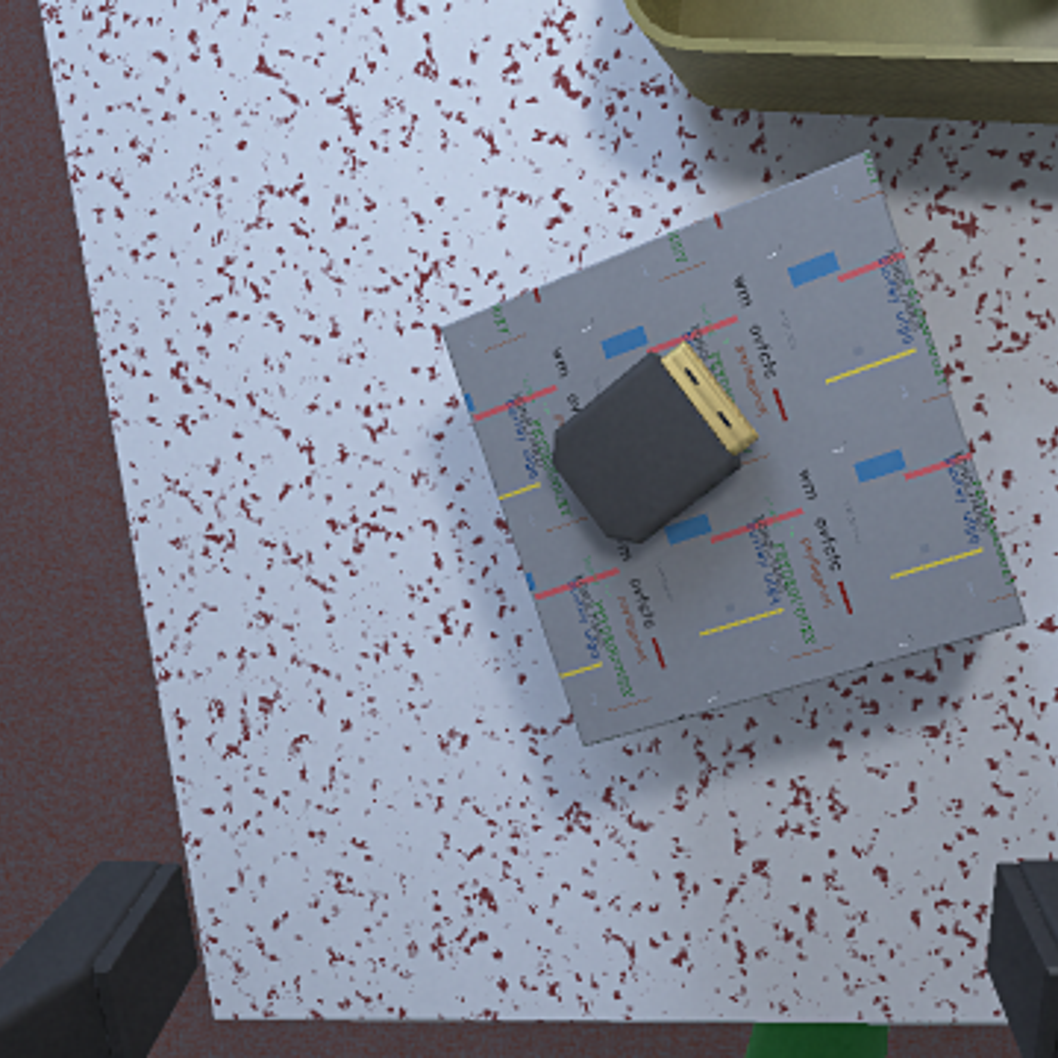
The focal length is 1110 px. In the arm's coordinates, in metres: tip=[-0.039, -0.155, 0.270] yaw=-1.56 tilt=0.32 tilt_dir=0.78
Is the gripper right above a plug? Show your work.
Plug: at (650, 445)
Where the gripper would land: (784, 622)
Error right in the picture ≈ -0.034 m
Error up in the picture ≈ 0.050 m
Picture right, in the arm's axes = (cos(yaw), sin(yaw)) = (cos(-1.56), sin(-1.56)) = (0.011, -1.000)
Picture up, in the arm's axes = (-sin(yaw), cos(yaw)) = (1.000, 0.011)
Move = error right × picture right + error up × picture up = -0.034 × (0.011, -1.000) + 0.050 × (1.000, 0.011) = (0.050, 0.035) m
New position = tip + move = (-0.039, -0.155) + (0.050, 0.035) = (0.011, -0.120) m
Length of the move = √(0.050² + 0.035²) = 0.061 m
Lined up (within 0.02 m)? 0.061 ≥ 0.02, so no
